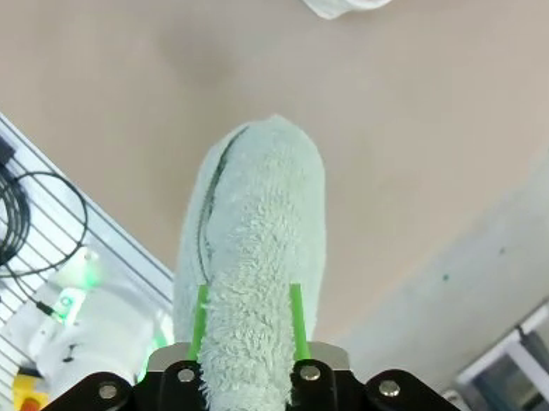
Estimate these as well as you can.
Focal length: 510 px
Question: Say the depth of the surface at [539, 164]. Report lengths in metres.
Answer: 1.666 m

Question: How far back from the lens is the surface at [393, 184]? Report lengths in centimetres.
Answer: 61.2 cm

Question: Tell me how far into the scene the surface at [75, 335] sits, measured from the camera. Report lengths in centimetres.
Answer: 64.5 cm

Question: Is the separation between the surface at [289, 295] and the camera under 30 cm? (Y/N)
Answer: Y

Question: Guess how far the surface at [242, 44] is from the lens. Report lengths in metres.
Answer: 0.528 m

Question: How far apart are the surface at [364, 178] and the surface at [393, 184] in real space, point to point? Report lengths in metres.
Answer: 0.040 m

